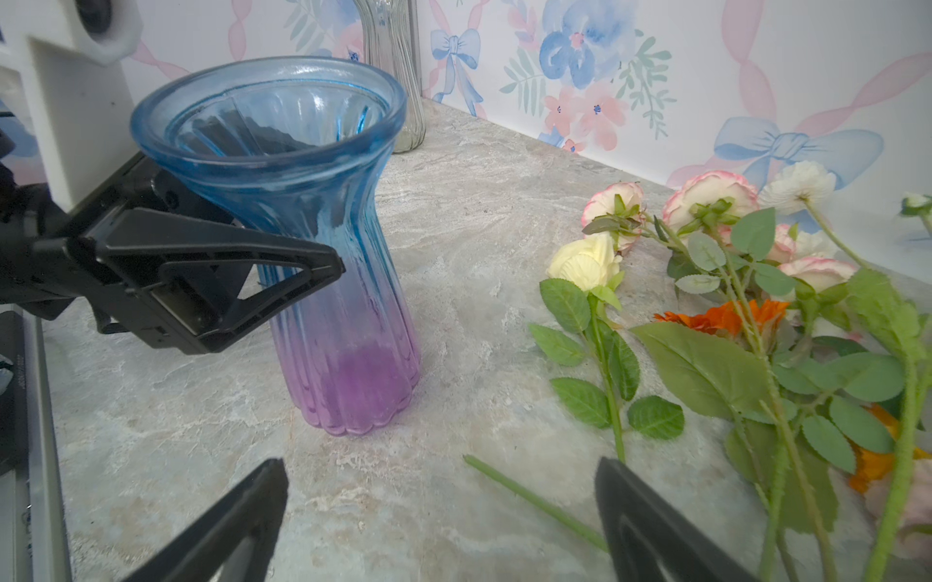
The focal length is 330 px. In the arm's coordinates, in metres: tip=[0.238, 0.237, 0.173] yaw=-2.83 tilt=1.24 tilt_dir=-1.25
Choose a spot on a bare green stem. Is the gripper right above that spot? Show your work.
Bare green stem: at (530, 495)
Spot straight below the gripper: (444, 562)
Gap right in the picture ≈ 0.061 m
Gap up in the picture ≈ 0.034 m
Picture right, in the arm's axes = (cos(yaw), sin(yaw)) = (cos(-2.83), sin(-2.83)) = (-0.952, -0.307)
Picture up, in the arm's axes = (-sin(yaw), cos(yaw)) = (0.307, -0.952)
Move = gap right · picture right + gap up · picture up = 0.061 · (-0.952, -0.307) + 0.034 · (0.307, -0.952) = (-0.048, -0.051) m
Goal = tip + move = (0.238, 0.237) + (-0.048, -0.051) = (0.190, 0.186) m
Distance to move = √((-0.048)² + (-0.051)²) = 0.070 m
Lined up (within 0.02 m)? 0.070 ≥ 0.02, so no
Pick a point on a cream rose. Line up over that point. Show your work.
Cream rose: at (586, 263)
Spot straight below the gripper: (444, 562)
Gap right in the picture ≈ 0.146 m
Gap up in the picture ≈ 0.214 m
Picture right, in the arm's axes = (cos(yaw), sin(yaw)) = (cos(-2.83), sin(-2.83)) = (-0.952, -0.307)
Picture up, in the arm's axes = (-sin(yaw), cos(yaw)) = (0.307, -0.952)
Move = gap right · picture right + gap up · picture up = 0.146 · (-0.952, -0.307) + 0.214 · (0.307, -0.952) = (-0.073, -0.249) m
Goal = tip + move = (0.238, 0.237) + (-0.073, -0.249) = (0.165, -0.012) m
Distance to move = √((-0.073)² + (-0.249)²) = 0.259 m
Lined up before moving (within 0.02 m)? 0.259 ≥ 0.02, so no
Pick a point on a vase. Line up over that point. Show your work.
Vase: at (353, 311)
Spot straight below the gripper: (444, 562)
Gap right in the picture ≈ -0.048 m
Gap up in the picture ≈ 0.091 m
Picture right, in the arm's axes = (cos(yaw), sin(yaw)) = (cos(-2.83), sin(-2.83)) = (-0.952, -0.307)
Picture up, in the arm's axes = (-sin(yaw), cos(yaw)) = (0.307, -0.952)
Move = gap right · picture right + gap up · picture up = -0.048 · (-0.952, -0.307) + 0.091 · (0.307, -0.952) = (0.074, -0.072) m
Goal = tip + move = (0.238, 0.237) + (0.074, -0.072) = (0.312, 0.165) m
Distance to move = √(0.074² + (-0.072)²) = 0.103 m
Lined up before moving (within 0.02 m)? 0.103 ≥ 0.02, so no
